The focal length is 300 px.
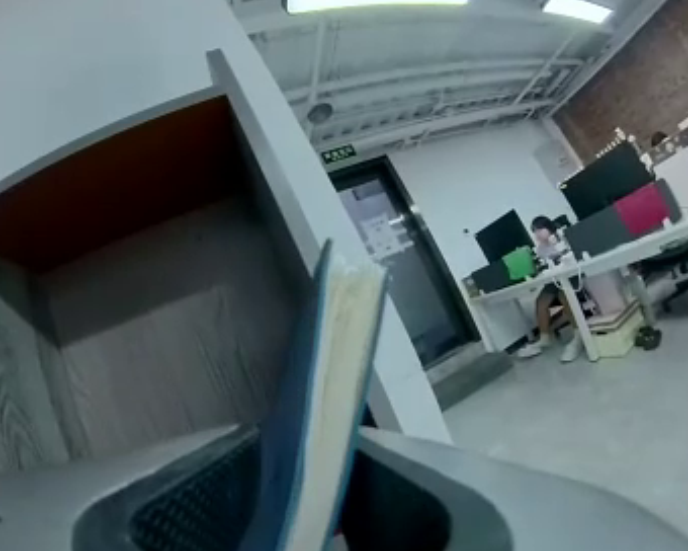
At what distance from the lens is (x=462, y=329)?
340.9cm

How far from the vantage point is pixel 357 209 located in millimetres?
3525

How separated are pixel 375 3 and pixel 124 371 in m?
1.904

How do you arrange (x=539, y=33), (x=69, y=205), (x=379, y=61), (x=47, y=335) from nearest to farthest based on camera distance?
(x=69, y=205) → (x=47, y=335) → (x=379, y=61) → (x=539, y=33)

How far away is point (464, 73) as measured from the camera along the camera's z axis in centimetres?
283.2

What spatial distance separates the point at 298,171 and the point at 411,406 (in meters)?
0.261

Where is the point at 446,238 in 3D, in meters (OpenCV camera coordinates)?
(1.183, -0.429, 3.505)

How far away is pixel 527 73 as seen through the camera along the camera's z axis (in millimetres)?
3174

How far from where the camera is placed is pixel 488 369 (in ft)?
9.575

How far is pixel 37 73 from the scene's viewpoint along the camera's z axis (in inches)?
11.24

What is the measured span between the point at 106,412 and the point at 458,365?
3.409 metres

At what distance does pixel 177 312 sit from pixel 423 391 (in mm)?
244

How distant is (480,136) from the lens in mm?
3957

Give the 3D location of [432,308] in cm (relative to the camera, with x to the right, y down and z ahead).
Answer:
(98.6, 36.9, 340.3)

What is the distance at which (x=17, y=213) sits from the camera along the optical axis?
0.150 metres

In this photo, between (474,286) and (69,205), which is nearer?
(69,205)

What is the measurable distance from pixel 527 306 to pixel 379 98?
9.245ft

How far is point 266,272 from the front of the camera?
0.281 metres

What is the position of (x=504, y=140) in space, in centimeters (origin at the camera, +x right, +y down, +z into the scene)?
(232.5, -188.9, 401.6)

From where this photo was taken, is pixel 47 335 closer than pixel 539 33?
Yes

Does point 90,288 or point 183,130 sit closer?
point 183,130

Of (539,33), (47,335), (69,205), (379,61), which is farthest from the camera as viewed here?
(539,33)

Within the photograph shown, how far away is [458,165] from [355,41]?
2237 millimetres
